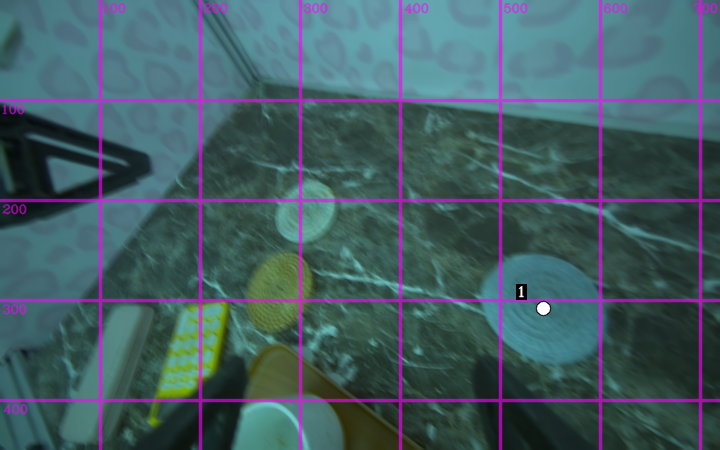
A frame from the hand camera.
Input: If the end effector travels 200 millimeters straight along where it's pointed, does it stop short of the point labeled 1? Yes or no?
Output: no
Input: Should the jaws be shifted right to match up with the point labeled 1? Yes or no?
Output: yes
